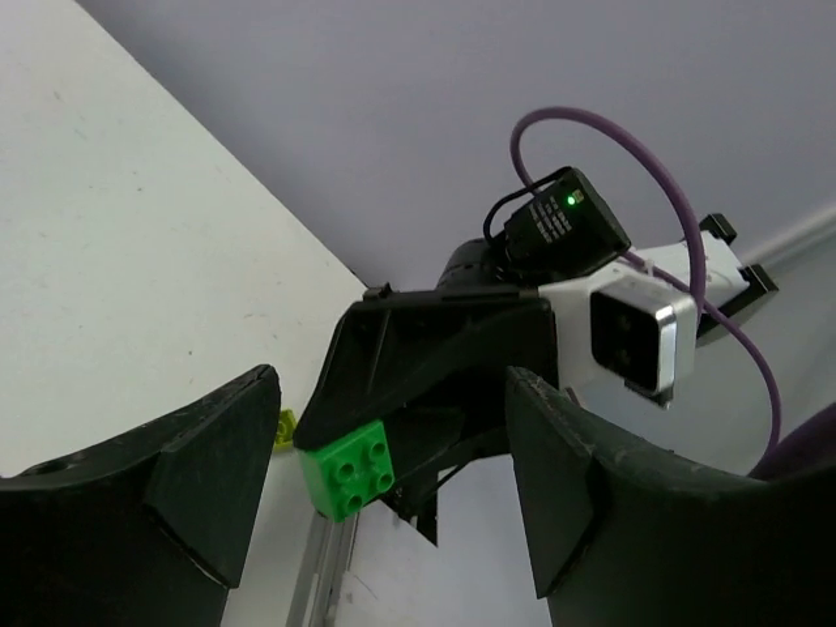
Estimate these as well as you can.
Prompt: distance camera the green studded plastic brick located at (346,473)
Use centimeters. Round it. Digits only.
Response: 20

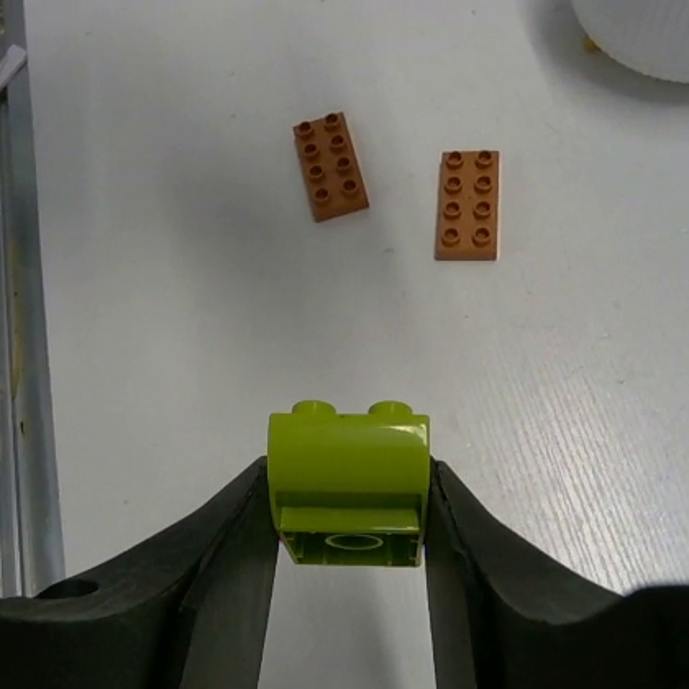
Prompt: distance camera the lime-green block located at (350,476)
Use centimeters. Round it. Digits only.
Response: 13

